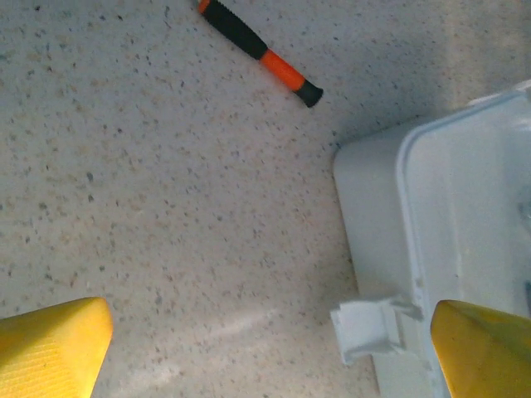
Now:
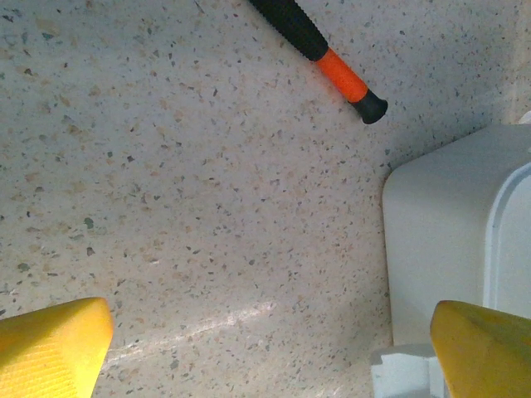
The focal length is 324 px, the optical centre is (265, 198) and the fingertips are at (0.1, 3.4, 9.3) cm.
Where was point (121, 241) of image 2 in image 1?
[114, 192]
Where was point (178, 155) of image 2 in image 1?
[156, 129]
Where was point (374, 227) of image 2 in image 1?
[330, 197]
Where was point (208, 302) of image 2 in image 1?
[185, 249]
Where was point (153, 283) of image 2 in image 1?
[139, 228]
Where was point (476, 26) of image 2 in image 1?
[405, 32]
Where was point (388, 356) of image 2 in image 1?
[347, 304]
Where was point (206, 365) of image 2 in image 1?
[185, 305]
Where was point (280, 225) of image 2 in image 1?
[242, 189]
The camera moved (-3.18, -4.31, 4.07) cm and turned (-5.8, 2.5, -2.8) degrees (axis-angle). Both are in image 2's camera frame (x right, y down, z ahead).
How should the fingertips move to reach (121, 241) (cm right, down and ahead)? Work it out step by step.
Match in image 1: (114, 192)
Lens distortion: small
With the camera's turn undone = (114, 192) rotated by (5.8, -2.5, 2.8) degrees = (96, 151)
Parallax in y = 151 - 241 = -90 px
Pixels from centre = 151 - 198 = -47 px
Depth = (focal length * move down - pixels from centre * move ahead) / parallax = (324 * (-4.31) - (-47) * 4.07) / (-90) = (-1396.44 - (-191.29)) / (-90) = -1205.15 / (-90) = 13.4 cm
Right of the camera = (x - centre x) * depth / focal length = (121 - 265) * 13.4 / 324 = -6.0 cm
Down from the camera = (y - centre y) * depth / focal length = (241 - 198) * 13.4 / 324 = 1.8 cm
From the fingertips = (right, down, depth) - fingertips = (-6.0, 1.8, 13.4) - (0.1, 3.4, 9.3) = (-6.1, -1.6, 4.1) cm
Between the fingers? no
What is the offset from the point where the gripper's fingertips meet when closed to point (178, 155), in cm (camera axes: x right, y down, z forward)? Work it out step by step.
Match in image 1: (156, 129)
Lens distortion: small
With the camera's turn undone = (156, 129) rotated by (5.8, -2.5, 2.8) degrees = (141, 87)
Parallax in y = 87 - 155 = -68 px
Pixels from centre = 87 - 198 = -111 px
Depth = (focal length * move down - pixels from centre * move ahead) / parallax = (324 * (-4.31) - (-111) * 4.07) / (-68) = (-1396.44 - (-451.77)) / (-68) = -944.67 / (-68) = 13.9 cm
Right of the camera = (x - centre x) * depth / focal length = (178 - 265) * 13.9 / 324 = -3.7 cm
Down from the camera = (y - centre y) * depth / focal length = (155 - 198) * 13.9 / 324 = -1.8 cm
From the fingertips = (right, down, depth) - fingertips = (-3.7, -1.8, 13.9) - (0.1, 3.4, 9.3) = (-3.8, -5.2, 4.6) cm
Between the fingers? no
